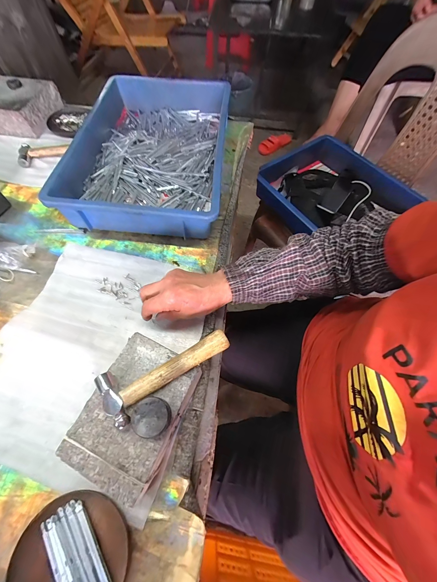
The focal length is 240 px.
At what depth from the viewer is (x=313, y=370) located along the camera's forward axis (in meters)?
0.334

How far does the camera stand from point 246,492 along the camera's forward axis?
1.154 feet

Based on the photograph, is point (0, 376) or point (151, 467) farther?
point (0, 376)

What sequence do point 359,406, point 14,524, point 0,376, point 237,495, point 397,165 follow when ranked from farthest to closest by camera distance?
1. point 397,165
2. point 237,495
3. point 0,376
4. point 14,524
5. point 359,406

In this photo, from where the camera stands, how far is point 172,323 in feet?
1.223

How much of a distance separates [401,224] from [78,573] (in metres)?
0.496

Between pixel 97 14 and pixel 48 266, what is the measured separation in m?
1.839

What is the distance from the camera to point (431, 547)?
0.556ft

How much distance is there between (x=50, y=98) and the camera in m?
0.604

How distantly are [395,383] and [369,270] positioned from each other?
0.144 meters

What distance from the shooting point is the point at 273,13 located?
52.09 inches

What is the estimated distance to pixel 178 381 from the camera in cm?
28.0

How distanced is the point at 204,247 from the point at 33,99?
1.859 feet

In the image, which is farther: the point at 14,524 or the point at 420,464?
the point at 14,524

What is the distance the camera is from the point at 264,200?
669mm

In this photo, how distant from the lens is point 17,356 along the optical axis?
0.324 m

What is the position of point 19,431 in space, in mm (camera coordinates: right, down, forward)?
(-252, 177, 300)

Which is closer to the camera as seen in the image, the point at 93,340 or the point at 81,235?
the point at 93,340

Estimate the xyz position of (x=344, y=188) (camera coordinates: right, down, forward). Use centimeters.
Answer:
(35.9, -29.3, 67.7)

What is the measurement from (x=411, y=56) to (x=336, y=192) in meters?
0.310

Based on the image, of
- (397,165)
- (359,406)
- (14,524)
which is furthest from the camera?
(397,165)

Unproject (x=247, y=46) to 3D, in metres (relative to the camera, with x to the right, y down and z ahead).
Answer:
(0.237, -2.009, 1.944)

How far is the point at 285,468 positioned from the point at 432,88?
2.670 feet
